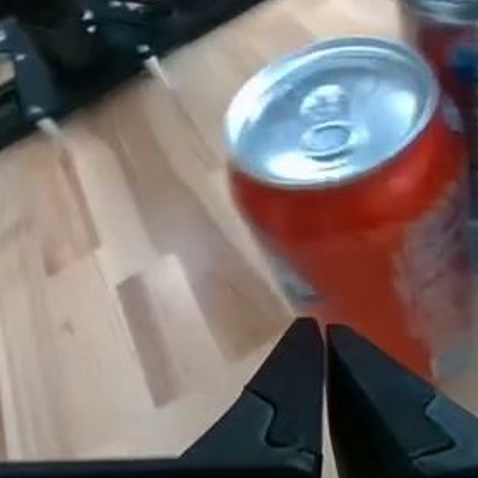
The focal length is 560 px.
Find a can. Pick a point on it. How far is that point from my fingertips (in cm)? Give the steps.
Where the fingertips would meet: pixel (335, 340), depth ≈ 10.9 cm
Can: pixel (348, 151), depth ≈ 13.0 cm
Ahead = object depth - fingertip depth = 13.0 - 10.9 = 2.1 cm
Right of the fingertips ≈ 0.5 cm
Down from the fingertips ≈ -4.1 cm
Distance = √(ahead² + right² + down²) = √(2.1² + 0.5² + (-4.1)²) = 4.6 cm
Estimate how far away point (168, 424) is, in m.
0.259
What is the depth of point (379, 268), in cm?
14.3
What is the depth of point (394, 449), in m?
0.063
